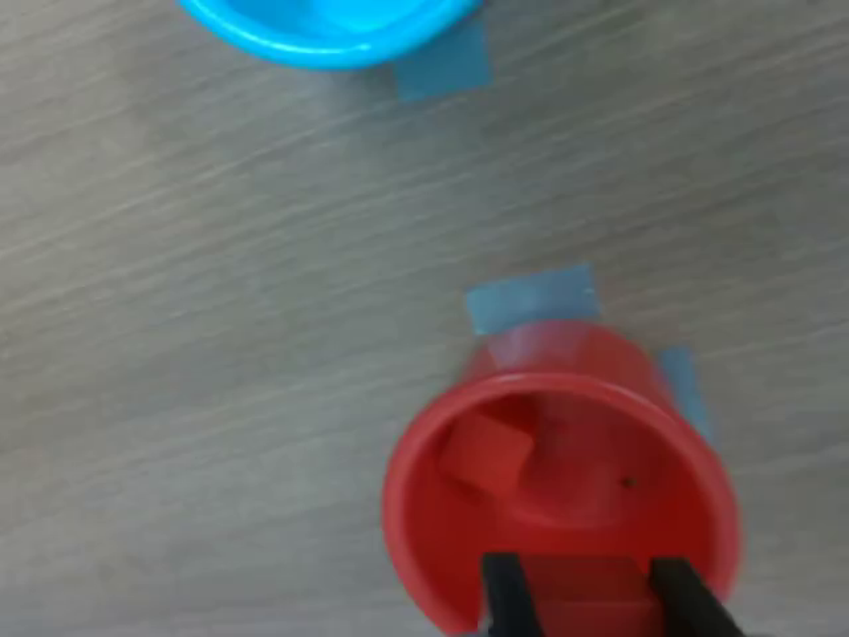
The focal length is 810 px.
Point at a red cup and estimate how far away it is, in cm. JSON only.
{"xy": [559, 451], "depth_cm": 28.8}
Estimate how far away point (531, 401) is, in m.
0.28
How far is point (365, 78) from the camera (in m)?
0.27
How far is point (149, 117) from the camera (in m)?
0.29
